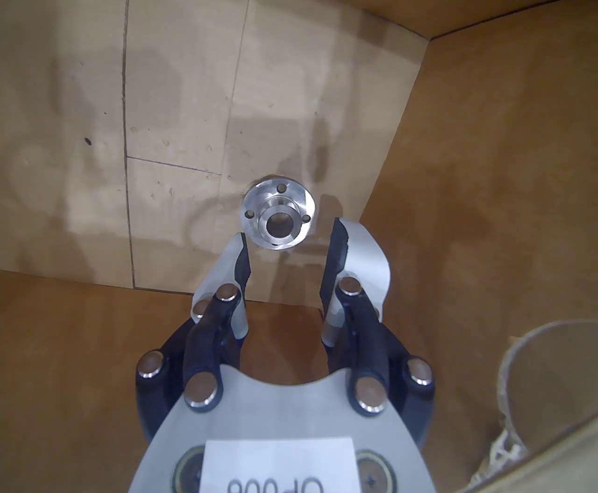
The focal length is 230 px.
Query: How far off is the spot at <210, 23> from whoever took this picture (cm)? Answer in JSON.
Result: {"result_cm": 11.5}
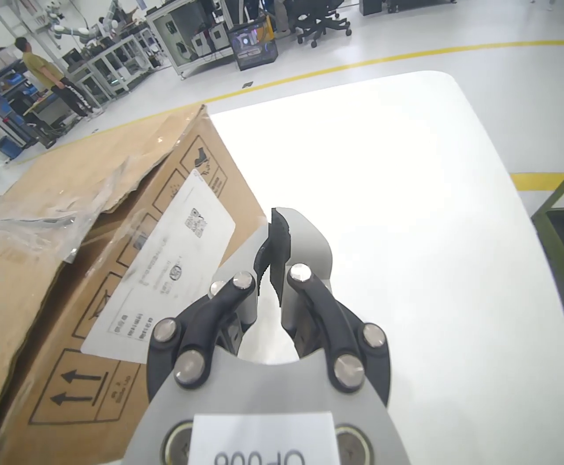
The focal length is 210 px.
Query: How far off is the spot at <387, 361> from whoever took this picture (cm)? Answer in JSON.
Result: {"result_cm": 6.1}
